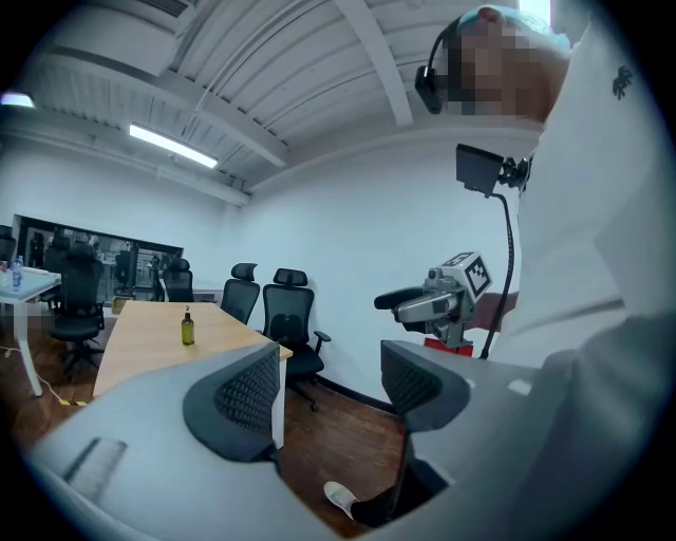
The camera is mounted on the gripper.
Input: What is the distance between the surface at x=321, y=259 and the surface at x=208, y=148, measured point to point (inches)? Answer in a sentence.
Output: Measured in 3D, the distance from the surface at x=321, y=259 to the surface at x=208, y=148 is 93.3 in.
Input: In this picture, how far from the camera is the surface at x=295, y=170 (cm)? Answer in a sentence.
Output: The camera sees the surface at x=295, y=170 at a depth of 183.8 cm.
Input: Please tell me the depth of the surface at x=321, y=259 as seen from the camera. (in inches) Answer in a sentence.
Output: The distance from the camera to the surface at x=321, y=259 is 61.8 in.
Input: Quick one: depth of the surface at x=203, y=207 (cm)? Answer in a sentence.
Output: The range from the camera to the surface at x=203, y=207 is 224.2 cm.
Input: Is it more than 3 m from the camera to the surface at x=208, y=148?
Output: Nope
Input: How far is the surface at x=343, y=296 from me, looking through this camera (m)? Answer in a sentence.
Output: The surface at x=343, y=296 lies at roughly 1.421 m from the camera.
